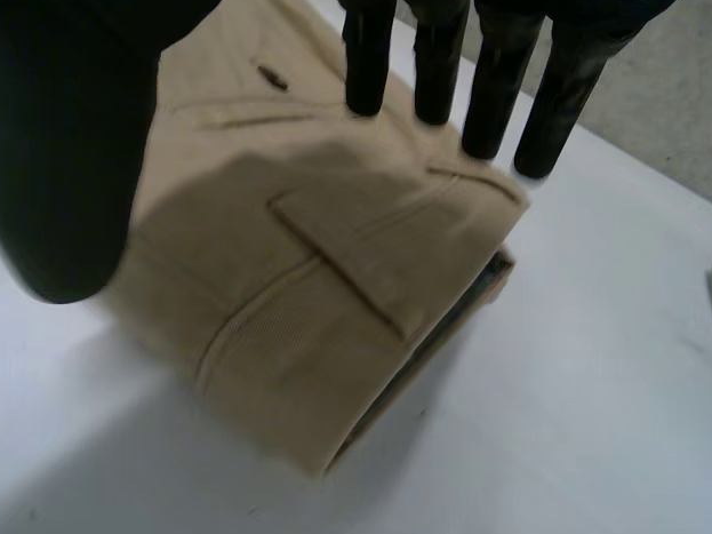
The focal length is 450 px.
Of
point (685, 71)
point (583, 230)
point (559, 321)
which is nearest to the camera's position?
point (559, 321)

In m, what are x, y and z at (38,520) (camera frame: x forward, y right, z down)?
(0.098, -0.070, 0.056)

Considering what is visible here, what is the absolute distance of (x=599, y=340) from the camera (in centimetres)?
22.6

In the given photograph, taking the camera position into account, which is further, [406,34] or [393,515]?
[406,34]

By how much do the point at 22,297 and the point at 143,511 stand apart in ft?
0.243

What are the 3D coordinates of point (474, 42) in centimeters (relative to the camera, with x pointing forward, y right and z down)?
(60.3, 16.0, -30.2)

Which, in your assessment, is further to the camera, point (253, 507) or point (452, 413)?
point (452, 413)

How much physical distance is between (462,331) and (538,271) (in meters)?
0.086

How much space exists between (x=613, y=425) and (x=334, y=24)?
1.488ft

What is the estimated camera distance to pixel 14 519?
0.097 meters

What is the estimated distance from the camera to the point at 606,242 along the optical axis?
31.7 centimetres

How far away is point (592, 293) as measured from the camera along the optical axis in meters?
0.257

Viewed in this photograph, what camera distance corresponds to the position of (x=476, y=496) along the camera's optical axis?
0.140m

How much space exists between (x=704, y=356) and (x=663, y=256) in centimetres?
11.3

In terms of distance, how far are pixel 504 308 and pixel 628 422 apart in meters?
0.069

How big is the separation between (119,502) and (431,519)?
0.083 metres

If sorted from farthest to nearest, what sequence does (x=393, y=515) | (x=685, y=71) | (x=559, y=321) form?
(x=685, y=71) → (x=559, y=321) → (x=393, y=515)

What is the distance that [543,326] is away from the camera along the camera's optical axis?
216 mm

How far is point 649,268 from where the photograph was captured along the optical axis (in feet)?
1.031

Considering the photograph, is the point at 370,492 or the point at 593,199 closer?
the point at 370,492

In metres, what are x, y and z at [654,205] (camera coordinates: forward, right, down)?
(0.437, 0.291, -0.060)

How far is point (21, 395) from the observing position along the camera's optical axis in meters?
0.114

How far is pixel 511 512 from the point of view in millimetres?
140
